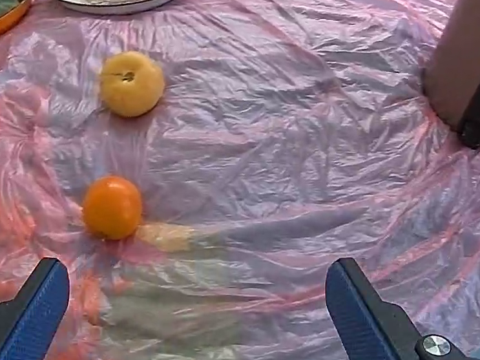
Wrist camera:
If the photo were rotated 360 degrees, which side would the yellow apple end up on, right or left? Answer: left
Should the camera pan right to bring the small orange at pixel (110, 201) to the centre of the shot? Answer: no
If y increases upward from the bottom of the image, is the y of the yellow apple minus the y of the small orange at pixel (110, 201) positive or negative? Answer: positive
